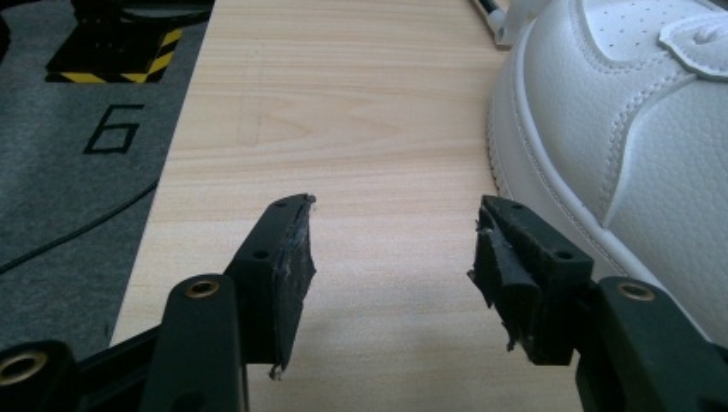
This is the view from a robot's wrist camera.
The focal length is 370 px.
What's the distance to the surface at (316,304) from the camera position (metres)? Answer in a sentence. The camera is separated from the surface at (316,304) by 0.121 metres.
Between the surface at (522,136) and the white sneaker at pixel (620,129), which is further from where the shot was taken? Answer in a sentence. From the camera's viewpoint, the farther of the white sneaker at pixel (620,129) and the surface at (522,136) is the surface at (522,136).
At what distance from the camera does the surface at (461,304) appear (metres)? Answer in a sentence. The estimated depth of the surface at (461,304) from the camera is 0.125 metres.
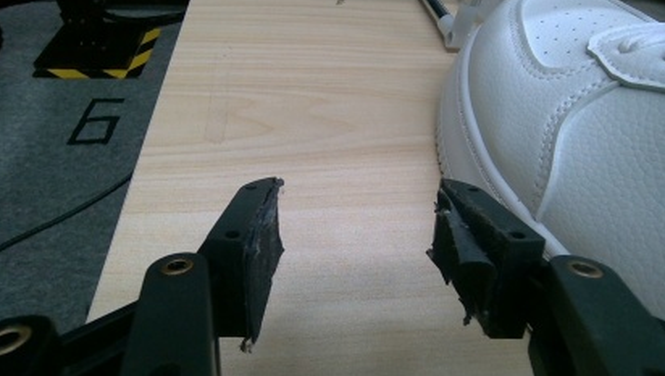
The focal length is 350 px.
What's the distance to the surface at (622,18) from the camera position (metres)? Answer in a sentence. The camera is separated from the surface at (622,18) by 0.135 metres.
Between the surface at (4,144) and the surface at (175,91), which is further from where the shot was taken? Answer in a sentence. From the camera's viewpoint, the farther of the surface at (175,91) and the surface at (4,144) is the surface at (4,144).
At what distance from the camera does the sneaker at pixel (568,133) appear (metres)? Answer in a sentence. The estimated depth of the sneaker at pixel (568,133) from the camera is 0.108 metres.
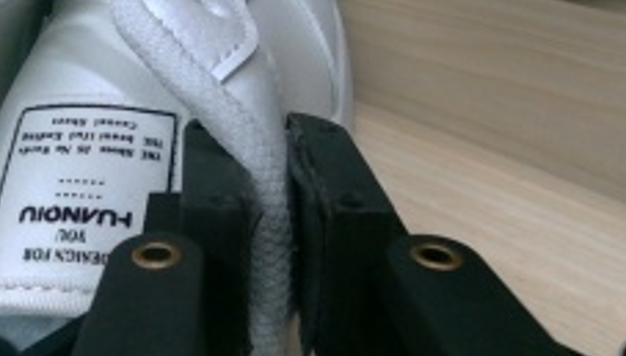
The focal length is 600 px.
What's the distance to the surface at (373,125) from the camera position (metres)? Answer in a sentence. The camera is separated from the surface at (373,125) by 0.207 metres.
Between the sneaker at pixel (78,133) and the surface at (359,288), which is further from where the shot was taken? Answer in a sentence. From the camera's viewpoint, the farther of the surface at (359,288) and the sneaker at pixel (78,133) is the sneaker at pixel (78,133).
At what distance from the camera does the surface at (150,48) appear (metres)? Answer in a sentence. The estimated depth of the surface at (150,48) from the camera is 0.093 metres.
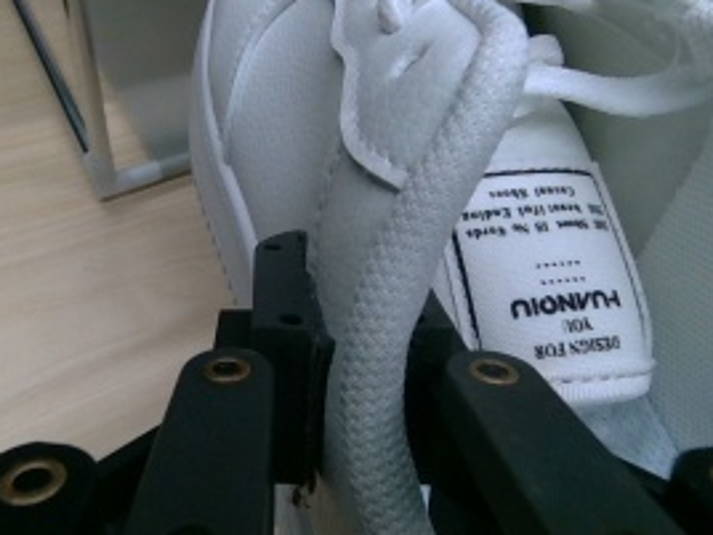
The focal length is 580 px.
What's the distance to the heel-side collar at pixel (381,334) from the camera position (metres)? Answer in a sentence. The camera is separated from the heel-side collar at pixel (381,334) by 0.075 metres.
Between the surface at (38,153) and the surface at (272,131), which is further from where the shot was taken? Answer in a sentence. From the camera's viewpoint, the farther of the surface at (272,131) and the surface at (38,153) is the surface at (38,153).
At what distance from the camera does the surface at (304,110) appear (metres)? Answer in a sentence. The estimated depth of the surface at (304,110) from the camera is 0.108 metres.
